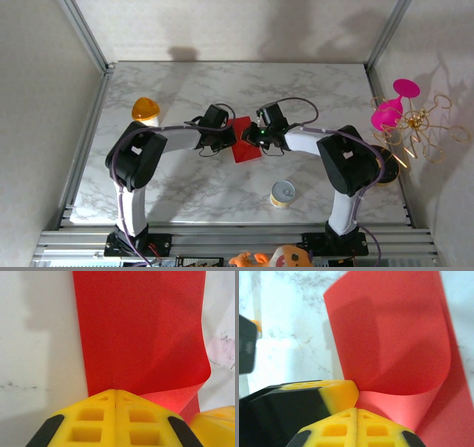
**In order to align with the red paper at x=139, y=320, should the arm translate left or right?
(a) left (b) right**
(b)

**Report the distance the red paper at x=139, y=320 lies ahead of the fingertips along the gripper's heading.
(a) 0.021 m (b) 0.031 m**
(a)

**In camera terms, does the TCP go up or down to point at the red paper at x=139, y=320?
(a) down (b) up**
(b)

